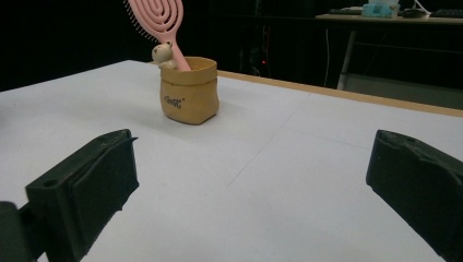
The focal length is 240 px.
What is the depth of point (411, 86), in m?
1.394
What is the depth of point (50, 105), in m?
0.392
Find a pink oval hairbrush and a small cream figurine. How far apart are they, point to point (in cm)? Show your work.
Pink oval hairbrush: pixel (158, 13), depth ≈ 29.9 cm
Small cream figurine: pixel (161, 52), depth ≈ 29.9 cm
Difference across the image ≈ 5.0 cm
Depth difference = 29.9 - 29.9 = 0.0 cm
Total distance = √(difference across the image² + depth difference²) = √(5.0² + 0.0²) = 5.0 cm
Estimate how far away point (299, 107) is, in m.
0.378
